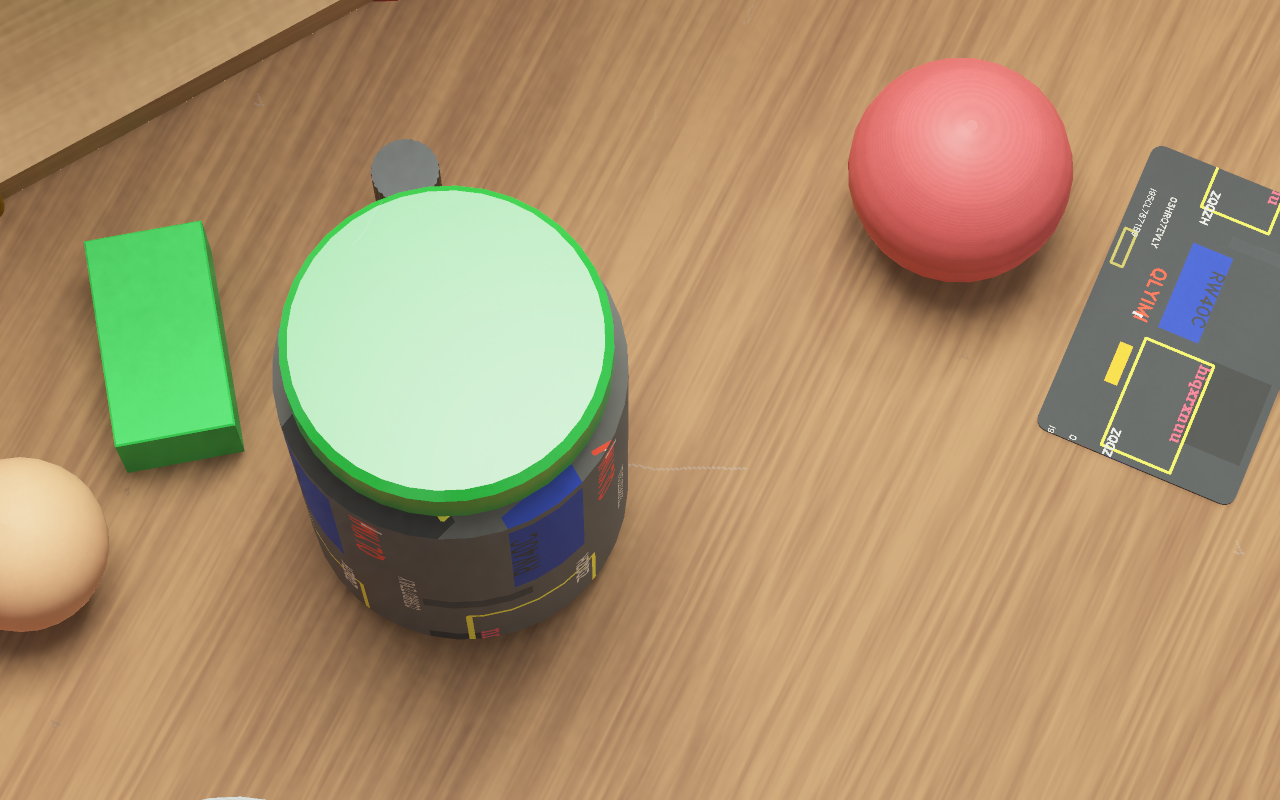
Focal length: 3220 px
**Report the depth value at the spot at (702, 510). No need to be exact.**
Around 818mm.

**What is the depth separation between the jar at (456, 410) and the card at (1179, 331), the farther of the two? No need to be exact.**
The card at (1179, 331) sits 129mm further back.

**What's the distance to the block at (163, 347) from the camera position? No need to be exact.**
It's about 807mm away.

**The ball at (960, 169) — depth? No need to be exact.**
789mm, roughly.

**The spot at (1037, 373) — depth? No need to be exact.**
Maybe 830mm.

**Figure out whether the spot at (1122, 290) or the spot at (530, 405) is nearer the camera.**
the spot at (530, 405)

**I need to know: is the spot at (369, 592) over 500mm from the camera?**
Yes.

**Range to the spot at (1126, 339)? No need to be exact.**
Roughly 832mm.

